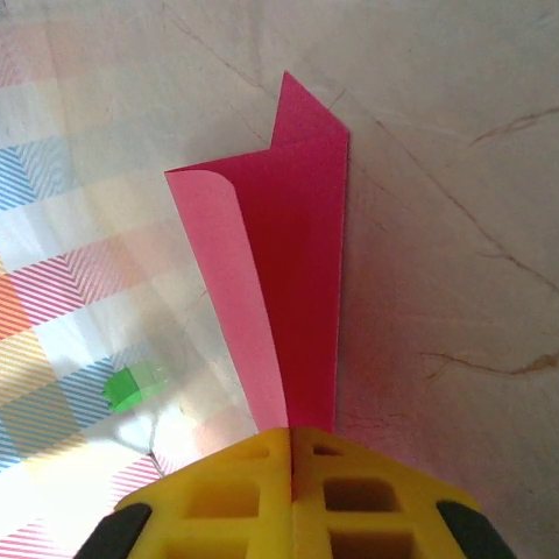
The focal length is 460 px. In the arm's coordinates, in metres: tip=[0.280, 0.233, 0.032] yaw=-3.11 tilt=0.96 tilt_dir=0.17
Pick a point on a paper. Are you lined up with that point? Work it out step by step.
Paper: at (262, 212)
Where the gripper would land if it went straight down: (371, 404)
Gap right in the picture ≈ -0.019 m
Gap up in the picture ≈ 0.045 m
Picture right, in the arm's axes = (cos(yaw), sin(yaw)) = (cos(-3.11), sin(-3.11)) = (-1.000, -0.032)
Picture up, in the arm's axes = (-sin(yaw), cos(yaw)) = (0.032, -1.000)
Move = gap right · picture right + gap up · picture up = -0.019 · (-1.000, -0.032) + 0.045 · (0.032, -1.000) = (0.020, -0.044) m
Goal = tip + move = (0.280, 0.233) + (0.020, -0.044) = (0.300, 0.189) m
Distance to move = √(0.020² + (-0.044)²) = 0.048 m
Lined up (within 0.02 m)? 0.048 ≥ 0.02, so no
